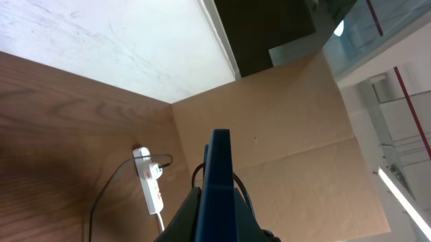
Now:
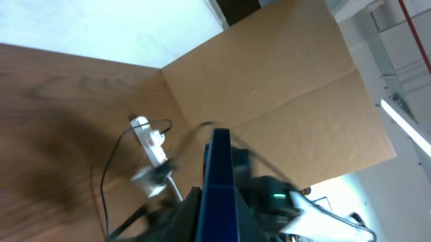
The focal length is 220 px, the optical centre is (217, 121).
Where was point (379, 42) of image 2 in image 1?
[379, 112]
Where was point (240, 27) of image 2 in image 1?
[251, 80]
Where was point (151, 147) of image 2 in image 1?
[147, 179]
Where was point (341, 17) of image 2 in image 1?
[343, 84]
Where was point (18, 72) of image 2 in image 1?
[47, 90]
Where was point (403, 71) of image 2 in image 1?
[401, 144]
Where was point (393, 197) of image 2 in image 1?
out of view
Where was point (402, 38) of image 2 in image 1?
[400, 112]
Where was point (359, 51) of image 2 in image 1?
[360, 117]
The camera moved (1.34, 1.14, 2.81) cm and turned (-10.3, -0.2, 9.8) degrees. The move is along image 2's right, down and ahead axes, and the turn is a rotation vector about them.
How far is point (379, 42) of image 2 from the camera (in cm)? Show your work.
Match in image 1: (379, 112)
Lens distortion: small
With the camera's turn undone = (379, 112) rotated by (10.3, 0.2, -9.8) degrees = (379, 43)
Parallax in y = 43 - 42 = 1 px, too small to triangulate
Depth ≈ 264.4 cm
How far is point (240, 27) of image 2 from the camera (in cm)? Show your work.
Match in image 1: (251, 80)
Lens distortion: small
With the camera's turn undone = (251, 80) rotated by (10.3, 0.2, -9.8) degrees = (242, 32)
Parallax in y = 32 - 27 = 5 px, too small to triangulate
Depth ≈ 93.7 cm
